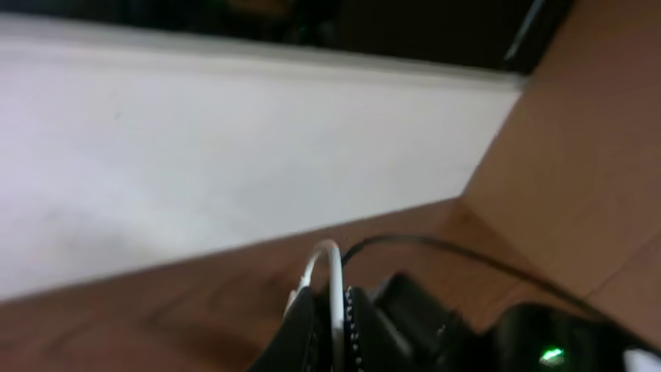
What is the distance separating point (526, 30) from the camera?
0.755m

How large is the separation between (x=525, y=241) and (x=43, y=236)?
1.025 metres

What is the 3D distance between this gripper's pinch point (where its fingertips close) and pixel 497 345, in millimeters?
174

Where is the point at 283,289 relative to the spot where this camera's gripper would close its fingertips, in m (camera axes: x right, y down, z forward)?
(-0.090, 0.157, 0.524)

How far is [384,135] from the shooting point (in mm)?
684

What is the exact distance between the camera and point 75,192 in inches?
16.98

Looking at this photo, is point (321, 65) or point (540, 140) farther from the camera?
point (540, 140)

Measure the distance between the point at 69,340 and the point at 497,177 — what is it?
3.244 ft

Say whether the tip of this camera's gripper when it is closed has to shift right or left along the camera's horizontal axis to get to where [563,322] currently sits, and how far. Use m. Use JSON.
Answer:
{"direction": "right", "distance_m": 0.143}

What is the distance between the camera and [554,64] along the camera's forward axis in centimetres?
78.4

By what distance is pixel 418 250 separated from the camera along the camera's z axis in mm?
813

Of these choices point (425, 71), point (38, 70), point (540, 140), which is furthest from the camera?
point (540, 140)

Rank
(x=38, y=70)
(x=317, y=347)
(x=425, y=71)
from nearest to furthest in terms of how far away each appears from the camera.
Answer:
(x=317, y=347), (x=38, y=70), (x=425, y=71)

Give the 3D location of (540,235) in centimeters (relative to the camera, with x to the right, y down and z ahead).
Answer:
(54.3, 12.7, 87.0)

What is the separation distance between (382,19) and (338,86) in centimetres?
14.8

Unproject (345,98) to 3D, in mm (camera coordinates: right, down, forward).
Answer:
(22, -148, 567)

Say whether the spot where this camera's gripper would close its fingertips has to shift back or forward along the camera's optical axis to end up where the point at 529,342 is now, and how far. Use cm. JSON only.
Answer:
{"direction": "forward", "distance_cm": 10.1}

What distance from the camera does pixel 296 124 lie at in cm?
55.0

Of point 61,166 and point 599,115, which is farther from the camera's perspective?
point 599,115

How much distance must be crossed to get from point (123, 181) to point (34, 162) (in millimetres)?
94

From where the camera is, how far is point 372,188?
78.2 centimetres

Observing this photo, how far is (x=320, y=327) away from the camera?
78 millimetres

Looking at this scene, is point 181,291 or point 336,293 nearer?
point 336,293

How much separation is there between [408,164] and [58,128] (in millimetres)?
650

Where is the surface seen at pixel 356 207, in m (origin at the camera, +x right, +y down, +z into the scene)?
(0.057, 0.050, 0.803)

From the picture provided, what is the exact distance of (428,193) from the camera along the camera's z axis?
0.949 meters
